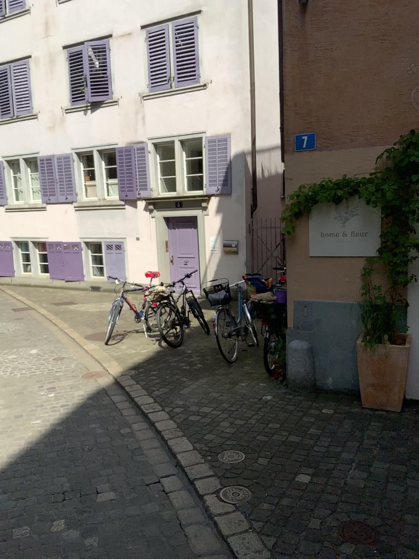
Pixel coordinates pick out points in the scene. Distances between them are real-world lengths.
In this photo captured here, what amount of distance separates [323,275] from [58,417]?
2.82 m

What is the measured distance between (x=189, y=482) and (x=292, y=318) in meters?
2.27

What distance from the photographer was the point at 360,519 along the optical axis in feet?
8.11

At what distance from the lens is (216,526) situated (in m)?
2.52

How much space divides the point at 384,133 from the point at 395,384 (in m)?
2.23

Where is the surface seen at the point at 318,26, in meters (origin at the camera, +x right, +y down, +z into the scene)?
(1.00, -2.31, 4.29)

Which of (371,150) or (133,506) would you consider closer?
(133,506)

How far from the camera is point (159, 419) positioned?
4059mm

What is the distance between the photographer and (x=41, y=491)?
296 cm

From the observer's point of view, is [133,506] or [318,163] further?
[318,163]

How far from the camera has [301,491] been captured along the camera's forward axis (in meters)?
2.77

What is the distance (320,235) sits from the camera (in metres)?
4.55

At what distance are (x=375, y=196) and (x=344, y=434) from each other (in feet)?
6.60

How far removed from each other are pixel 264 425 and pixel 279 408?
0.45 meters

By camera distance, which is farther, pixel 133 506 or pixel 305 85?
pixel 305 85

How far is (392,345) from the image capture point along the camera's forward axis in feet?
13.6

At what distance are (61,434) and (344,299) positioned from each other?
2846 mm

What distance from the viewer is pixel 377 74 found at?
4.14m

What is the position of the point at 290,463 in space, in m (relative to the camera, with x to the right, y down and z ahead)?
(0.54, 1.24, 3.13)

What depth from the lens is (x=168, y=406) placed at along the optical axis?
434cm

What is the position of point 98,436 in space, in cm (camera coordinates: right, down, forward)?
(-91, 129, 378)
